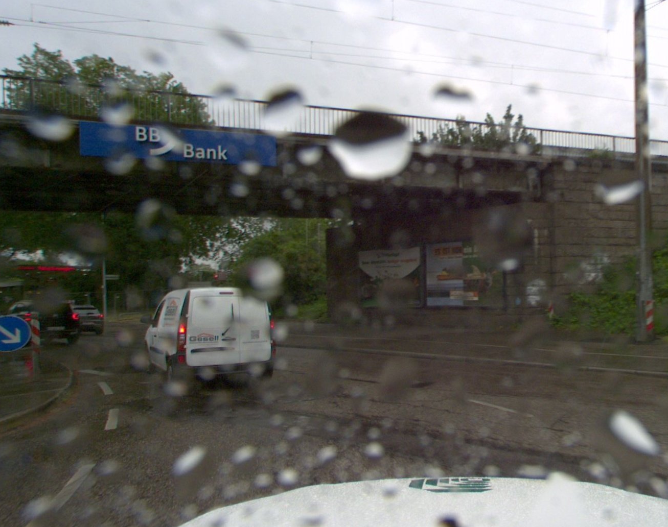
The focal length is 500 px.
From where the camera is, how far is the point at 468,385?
8266mm

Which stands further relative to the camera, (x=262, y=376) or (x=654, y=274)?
(x=654, y=274)

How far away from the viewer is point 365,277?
2306cm

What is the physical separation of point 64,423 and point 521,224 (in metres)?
14.4

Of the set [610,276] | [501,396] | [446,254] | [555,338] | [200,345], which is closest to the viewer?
[501,396]

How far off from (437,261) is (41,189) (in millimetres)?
14129

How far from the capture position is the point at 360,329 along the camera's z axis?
20491 mm

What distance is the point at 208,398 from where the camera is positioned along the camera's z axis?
8492mm

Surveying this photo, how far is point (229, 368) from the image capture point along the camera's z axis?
342 inches

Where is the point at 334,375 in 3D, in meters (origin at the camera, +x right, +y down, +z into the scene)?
(0.06, 2.19, 9.97)

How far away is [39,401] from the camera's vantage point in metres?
9.59

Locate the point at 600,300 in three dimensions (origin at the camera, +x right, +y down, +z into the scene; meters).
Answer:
(9.66, 1.27, 16.37)

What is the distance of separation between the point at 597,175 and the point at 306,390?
14.4 metres

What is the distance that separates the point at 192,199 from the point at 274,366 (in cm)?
1280

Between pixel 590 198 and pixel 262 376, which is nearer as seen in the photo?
pixel 262 376

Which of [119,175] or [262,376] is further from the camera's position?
[119,175]

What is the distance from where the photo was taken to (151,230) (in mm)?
41504

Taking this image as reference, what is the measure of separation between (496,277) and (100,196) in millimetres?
14630

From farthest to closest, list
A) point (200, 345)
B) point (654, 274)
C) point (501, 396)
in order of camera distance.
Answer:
point (654, 274) → point (200, 345) → point (501, 396)

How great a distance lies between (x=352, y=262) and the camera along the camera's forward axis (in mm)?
23749

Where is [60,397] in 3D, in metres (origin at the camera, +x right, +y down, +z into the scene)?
(-4.56, 2.31, 9.71)

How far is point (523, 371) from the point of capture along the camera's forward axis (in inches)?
374

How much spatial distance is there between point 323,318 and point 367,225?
5.30 m
